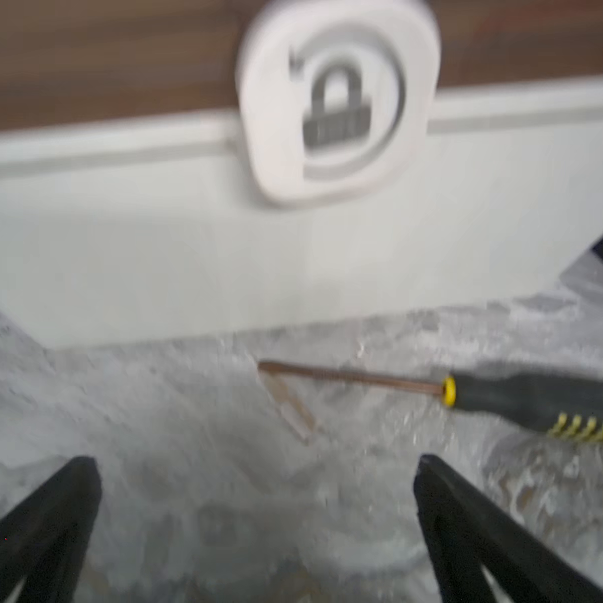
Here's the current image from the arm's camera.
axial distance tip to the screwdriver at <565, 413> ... 2.0 in
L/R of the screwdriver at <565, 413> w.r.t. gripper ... right
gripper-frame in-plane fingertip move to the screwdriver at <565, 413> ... 5.5 in right / 1.1 in down
